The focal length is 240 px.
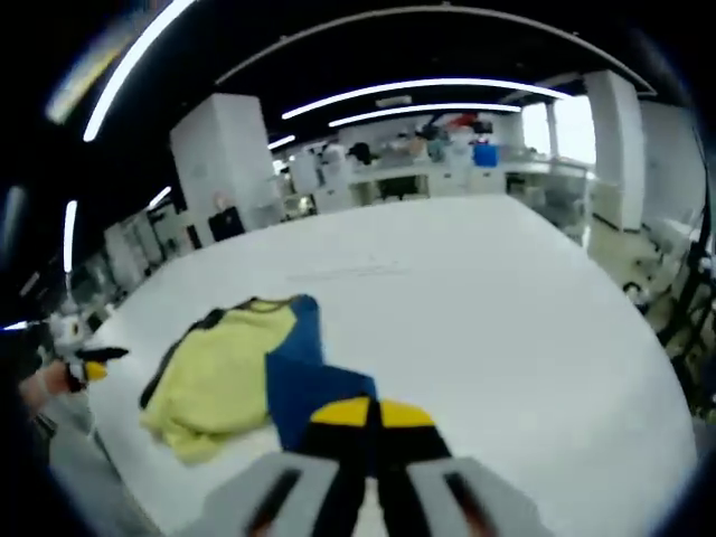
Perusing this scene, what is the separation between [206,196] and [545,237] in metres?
3.350

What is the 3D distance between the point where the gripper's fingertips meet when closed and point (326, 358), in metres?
0.200

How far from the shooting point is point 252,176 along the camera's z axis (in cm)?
254.4

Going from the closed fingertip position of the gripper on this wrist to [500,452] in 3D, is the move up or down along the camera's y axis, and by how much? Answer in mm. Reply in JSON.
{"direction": "down", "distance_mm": 97}

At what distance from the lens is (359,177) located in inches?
94.40

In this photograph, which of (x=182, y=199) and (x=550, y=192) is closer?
(x=550, y=192)

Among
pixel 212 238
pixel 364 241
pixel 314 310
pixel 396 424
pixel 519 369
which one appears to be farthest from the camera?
pixel 212 238

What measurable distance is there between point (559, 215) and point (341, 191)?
2188 mm

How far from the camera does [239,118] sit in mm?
2147

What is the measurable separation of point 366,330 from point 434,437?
0.272 meters

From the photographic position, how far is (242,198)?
2417mm

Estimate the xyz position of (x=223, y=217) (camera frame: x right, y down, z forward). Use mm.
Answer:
(-1704, -843, 2269)

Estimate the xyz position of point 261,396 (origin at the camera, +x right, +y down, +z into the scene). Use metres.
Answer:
(-0.137, 0.137, 0.254)

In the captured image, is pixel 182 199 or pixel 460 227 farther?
pixel 182 199

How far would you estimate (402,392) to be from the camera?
0.243 meters

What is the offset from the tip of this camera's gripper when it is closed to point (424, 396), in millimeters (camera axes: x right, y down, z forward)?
(50, 62, 104)

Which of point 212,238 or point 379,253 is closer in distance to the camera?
point 379,253

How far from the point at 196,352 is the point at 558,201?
9.220ft

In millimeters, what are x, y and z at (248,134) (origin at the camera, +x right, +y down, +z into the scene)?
(-1640, -2121, 2379)

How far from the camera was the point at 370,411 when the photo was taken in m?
0.105

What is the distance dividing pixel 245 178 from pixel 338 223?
7.927ft

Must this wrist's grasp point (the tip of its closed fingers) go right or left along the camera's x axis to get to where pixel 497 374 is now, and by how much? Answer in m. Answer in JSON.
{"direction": "right", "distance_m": 0.137}

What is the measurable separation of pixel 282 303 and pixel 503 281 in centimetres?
42.1

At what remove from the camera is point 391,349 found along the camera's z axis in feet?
0.993

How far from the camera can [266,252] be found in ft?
2.602

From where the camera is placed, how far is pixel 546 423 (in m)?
0.156

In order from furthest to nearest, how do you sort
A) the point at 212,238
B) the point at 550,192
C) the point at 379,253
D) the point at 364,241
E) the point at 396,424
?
the point at 212,238 → the point at 550,192 → the point at 364,241 → the point at 379,253 → the point at 396,424
